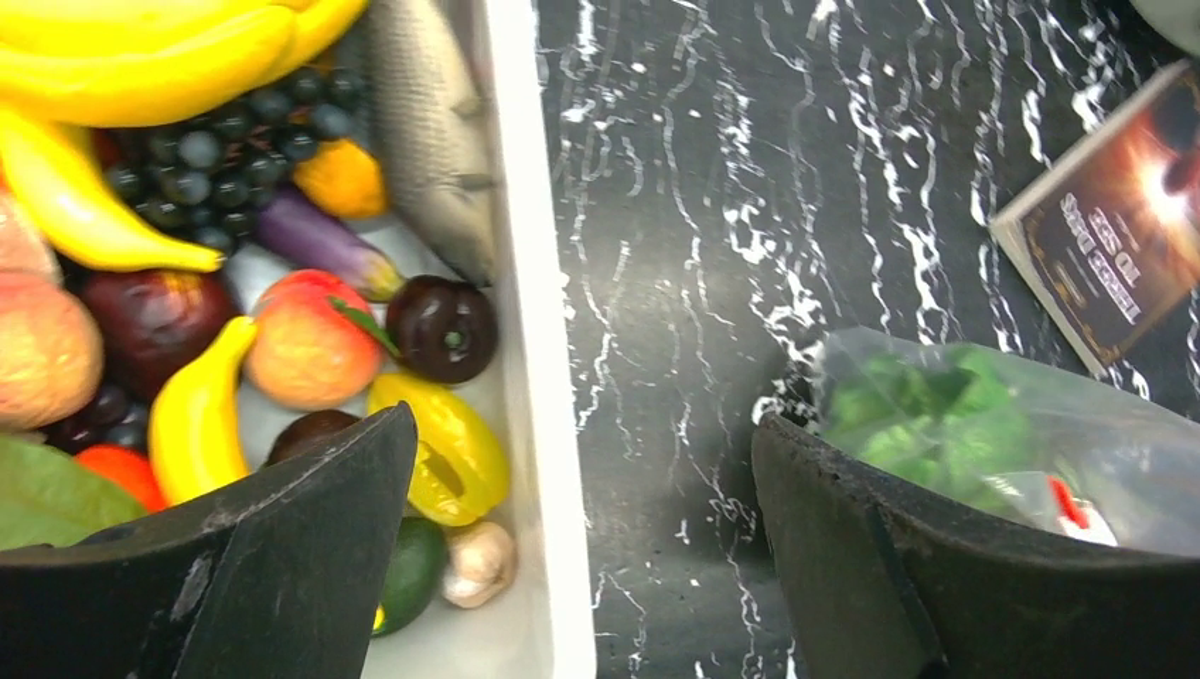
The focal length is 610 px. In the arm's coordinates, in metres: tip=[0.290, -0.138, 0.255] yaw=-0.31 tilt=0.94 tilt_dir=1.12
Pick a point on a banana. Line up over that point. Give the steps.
Banana: pixel (197, 460)
Spot straight below the gripper: (540, 403)
Offset right in the picture ≈ -0.154 m
Offset up in the picture ≈ -0.028 m
Picture right, in the arm's axes = (cos(yaw), sin(yaw)) = (cos(-0.31), sin(-0.31)) = (0.952, -0.305)
Picture up, in the arm's axes = (-sin(yaw), cos(yaw)) = (0.305, 0.952)
Move = offset right × picture right + offset up × picture up = -0.154 × (0.952, -0.305) + (-0.028) × (0.305, 0.952) = (-0.155, 0.020) m
Target = tip + move = (0.290, -0.138) + (-0.155, 0.020) = (0.135, -0.118) m
Length of the move = √((-0.155)² + 0.020²) = 0.156 m
Lined up already (within 0.02 m)? 0.156 ≥ 0.02, so no
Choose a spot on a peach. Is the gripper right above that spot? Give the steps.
Peach: pixel (314, 360)
Spot straight below the gripper: (540, 403)
Offset right in the picture ≈ -0.105 m
Offset up in the picture ≈ 0.019 m
Picture right, in the arm's axes = (cos(yaw), sin(yaw)) = (cos(-0.31), sin(-0.31)) = (0.952, -0.305)
Picture up, in the arm's axes = (-sin(yaw), cos(yaw)) = (0.305, 0.952)
Move = offset right × picture right + offset up × picture up = -0.105 × (0.952, -0.305) + 0.019 × (0.305, 0.952) = (-0.094, 0.050) m
Target = tip + move = (0.290, -0.138) + (-0.094, 0.050) = (0.196, -0.088) m
Length of the move = √((-0.094)² + 0.050²) = 0.106 m
Lined up (within 0.02 m)? 0.106 ≥ 0.02, so no
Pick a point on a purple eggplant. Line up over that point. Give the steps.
Purple eggplant: pixel (302, 234)
Spot straight below the gripper: (540, 403)
Offset right in the picture ≈ -0.121 m
Offset up in the picture ≈ 0.089 m
Picture right, in the arm's axes = (cos(yaw), sin(yaw)) = (cos(-0.31), sin(-0.31)) = (0.952, -0.305)
Picture up, in the arm's axes = (-sin(yaw), cos(yaw)) = (0.305, 0.952)
Move = offset right × picture right + offset up × picture up = -0.121 × (0.952, -0.305) + 0.089 × (0.305, 0.952) = (-0.088, 0.122) m
Target = tip + move = (0.290, -0.138) + (-0.088, 0.122) = (0.202, -0.016) m
Length of the move = √((-0.088)² + 0.122²) = 0.150 m
Lined up already (within 0.02 m)? 0.150 ≥ 0.02, so no
